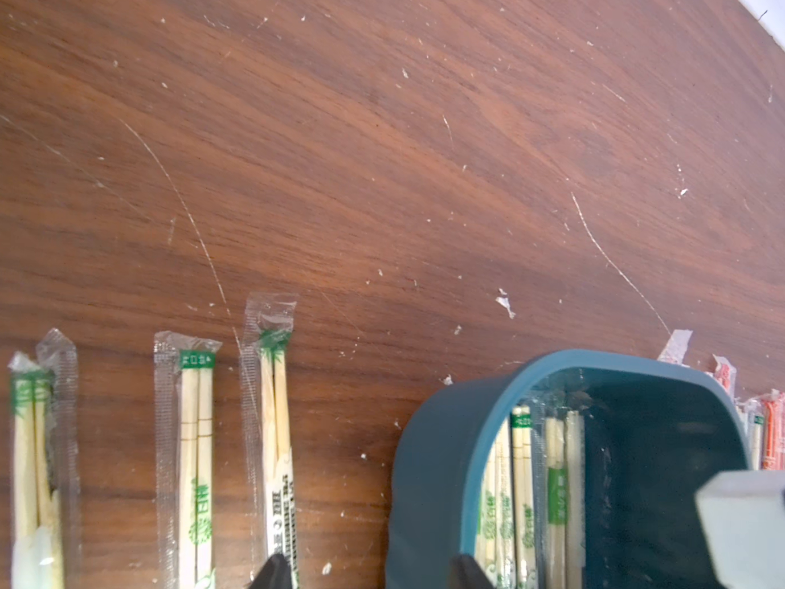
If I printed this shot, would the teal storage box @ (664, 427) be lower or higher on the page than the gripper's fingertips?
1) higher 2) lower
1

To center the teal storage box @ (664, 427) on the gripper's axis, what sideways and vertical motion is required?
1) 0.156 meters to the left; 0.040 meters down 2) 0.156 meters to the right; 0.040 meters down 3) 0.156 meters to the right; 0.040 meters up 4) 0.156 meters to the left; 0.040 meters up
2

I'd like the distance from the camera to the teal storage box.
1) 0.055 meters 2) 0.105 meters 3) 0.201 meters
3

